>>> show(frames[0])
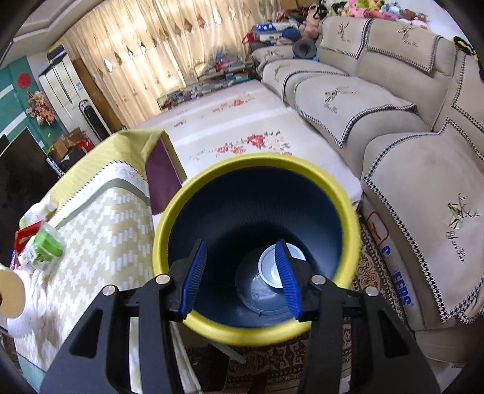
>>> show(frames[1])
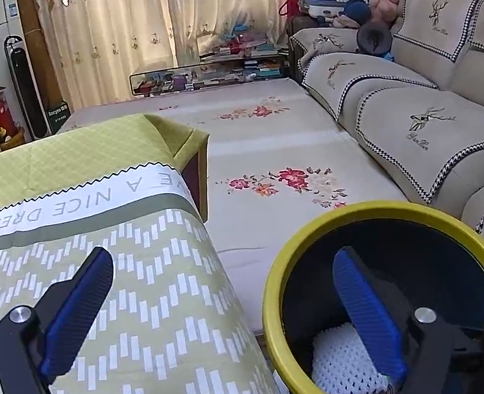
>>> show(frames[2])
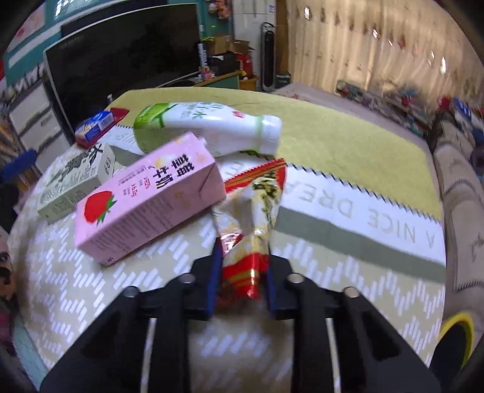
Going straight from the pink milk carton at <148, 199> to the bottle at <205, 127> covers 8.7 cm.
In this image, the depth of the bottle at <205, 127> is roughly 16.1 cm.
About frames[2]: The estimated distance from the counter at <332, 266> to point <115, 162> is 26.9 cm.
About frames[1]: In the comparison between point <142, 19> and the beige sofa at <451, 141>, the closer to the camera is the beige sofa at <451, 141>.
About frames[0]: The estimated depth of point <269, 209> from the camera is 30.6 cm.
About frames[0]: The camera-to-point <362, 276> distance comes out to 65.5 cm.
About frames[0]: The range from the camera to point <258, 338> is 12.4 cm.
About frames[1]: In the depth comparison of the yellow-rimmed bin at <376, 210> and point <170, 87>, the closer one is the yellow-rimmed bin at <376, 210>.
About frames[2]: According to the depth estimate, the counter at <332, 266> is 11.8 cm from the camera.
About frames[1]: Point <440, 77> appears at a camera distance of 131.7 cm.
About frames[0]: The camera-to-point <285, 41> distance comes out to 137.8 cm.
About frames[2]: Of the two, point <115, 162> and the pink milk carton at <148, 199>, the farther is point <115, 162>.
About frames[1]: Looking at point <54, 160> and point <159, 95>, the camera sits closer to point <54, 160>.
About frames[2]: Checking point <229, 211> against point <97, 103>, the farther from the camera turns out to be point <97, 103>.
